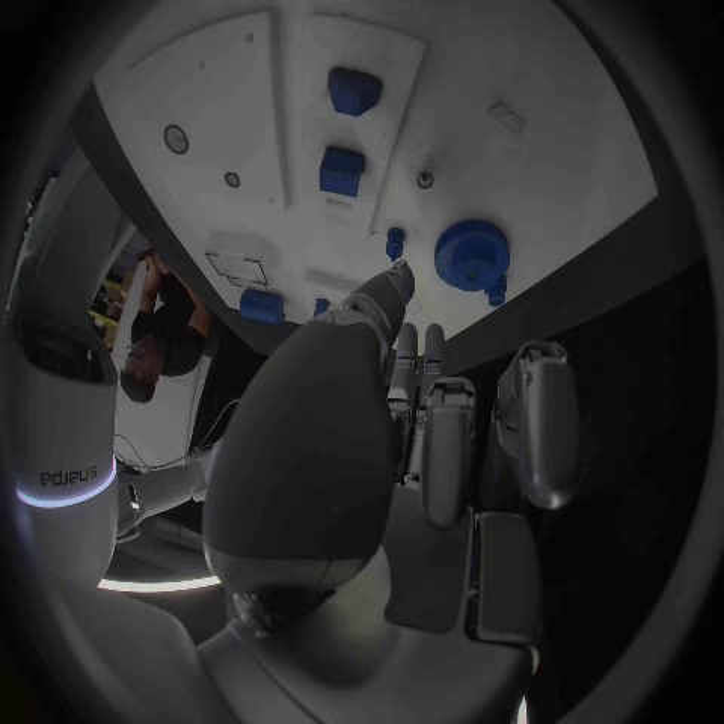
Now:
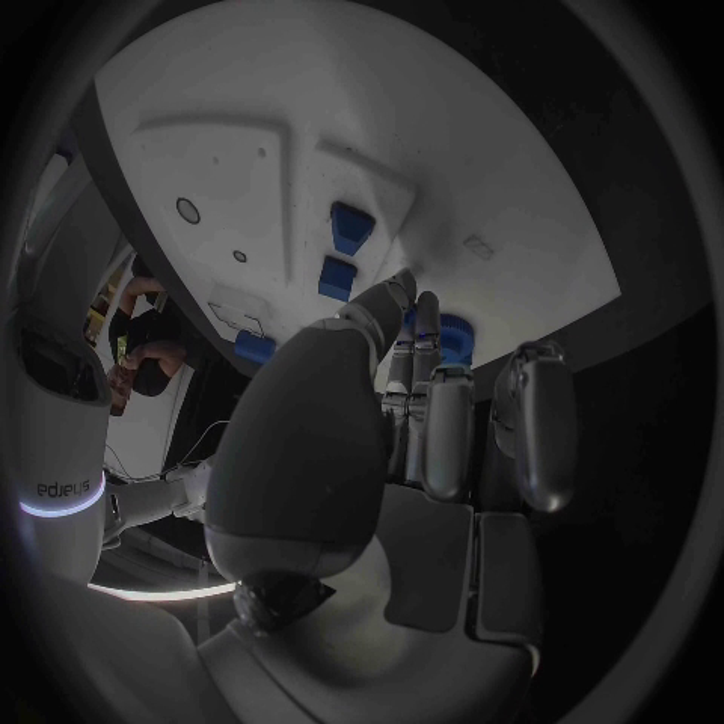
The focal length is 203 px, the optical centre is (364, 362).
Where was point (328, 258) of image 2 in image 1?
[329, 149]
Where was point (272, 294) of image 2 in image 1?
[272, 229]
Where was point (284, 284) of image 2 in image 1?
[283, 204]
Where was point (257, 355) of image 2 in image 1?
[264, 313]
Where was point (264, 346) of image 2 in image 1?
[270, 302]
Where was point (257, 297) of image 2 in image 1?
[256, 238]
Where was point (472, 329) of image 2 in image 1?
[506, 237]
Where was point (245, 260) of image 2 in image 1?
[238, 183]
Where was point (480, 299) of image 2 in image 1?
[513, 192]
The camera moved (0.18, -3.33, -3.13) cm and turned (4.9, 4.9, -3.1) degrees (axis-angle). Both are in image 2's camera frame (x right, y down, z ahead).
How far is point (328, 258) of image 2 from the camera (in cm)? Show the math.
In image 1: (329, 149)
Lens distortion: too large to triangulate
Estimated depth: about 12.7 cm
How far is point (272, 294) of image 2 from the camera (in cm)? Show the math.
In image 1: (272, 229)
Lens distortion: too large to triangulate
Estimated depth: about 19.1 cm
